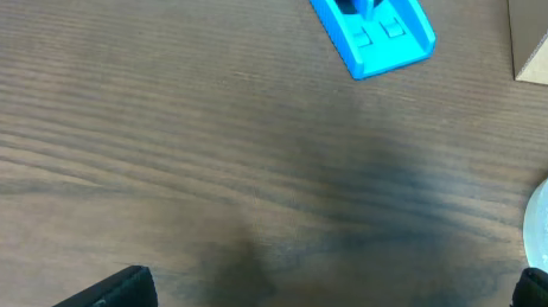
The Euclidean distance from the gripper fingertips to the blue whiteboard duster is 185 millimetres.
